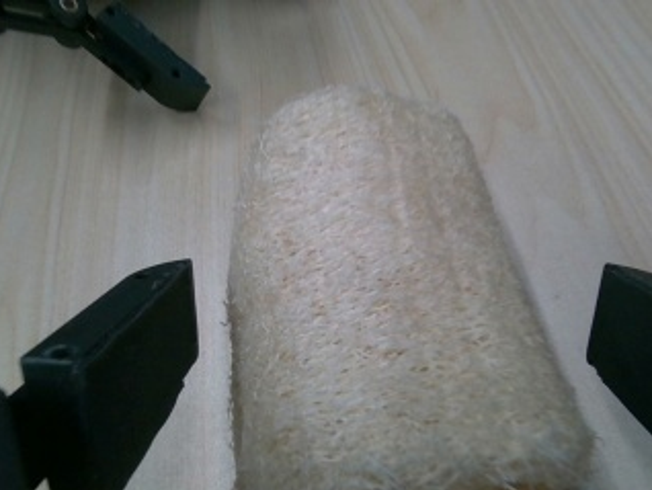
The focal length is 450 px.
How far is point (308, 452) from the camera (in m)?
0.06
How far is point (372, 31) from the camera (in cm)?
19.4
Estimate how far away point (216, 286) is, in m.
0.14
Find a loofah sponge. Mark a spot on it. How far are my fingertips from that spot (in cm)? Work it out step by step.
Where the fingertips would meet: pixel (383, 271), depth ~ 11.2 cm
Loofah sponge: pixel (396, 308), depth ~ 7.0 cm
Forward = object depth - fingertip depth = 7.0 - 11.2 = -4.2 cm
Right of the fingertips ~ -0.1 cm
Down from the fingertips ~ 0.3 cm
Total distance = sqrt(forward**2 + right**2 + down**2) = sqrt((-4.2)**2 + (-0.1)**2 + 0.3**2) = 4.2 cm
